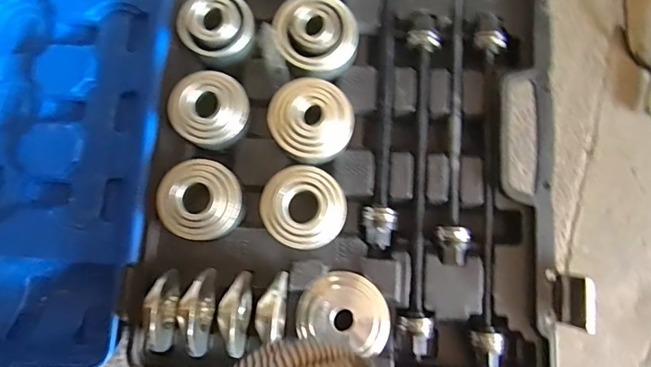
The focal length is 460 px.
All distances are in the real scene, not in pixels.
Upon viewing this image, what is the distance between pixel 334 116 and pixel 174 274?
21.5 cm

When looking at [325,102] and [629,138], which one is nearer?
[325,102]

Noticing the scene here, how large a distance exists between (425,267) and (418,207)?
0.059m

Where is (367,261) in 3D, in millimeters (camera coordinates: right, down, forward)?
(42, 75, 448)

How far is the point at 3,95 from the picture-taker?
49.6 centimetres

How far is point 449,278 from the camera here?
447 millimetres

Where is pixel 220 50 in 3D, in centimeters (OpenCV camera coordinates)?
(-10.5, -13.4, 45.3)

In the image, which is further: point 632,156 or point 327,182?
point 632,156

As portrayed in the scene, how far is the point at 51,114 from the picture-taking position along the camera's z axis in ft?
1.627

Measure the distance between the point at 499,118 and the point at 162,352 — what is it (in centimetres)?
39.4

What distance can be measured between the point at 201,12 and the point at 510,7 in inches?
12.56

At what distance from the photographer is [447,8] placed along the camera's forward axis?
0.472 m

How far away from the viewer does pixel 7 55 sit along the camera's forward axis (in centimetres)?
49.7

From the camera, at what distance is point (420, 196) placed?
1.501ft

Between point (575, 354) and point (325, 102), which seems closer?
point (325, 102)

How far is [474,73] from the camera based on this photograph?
0.466 meters

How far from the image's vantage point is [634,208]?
0.487 meters

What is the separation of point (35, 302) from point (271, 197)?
26.5cm

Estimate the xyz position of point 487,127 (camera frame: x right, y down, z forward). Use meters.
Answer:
(0.166, -0.058, 0.459)

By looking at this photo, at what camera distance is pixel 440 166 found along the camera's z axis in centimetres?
45.3

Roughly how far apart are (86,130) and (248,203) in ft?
0.627
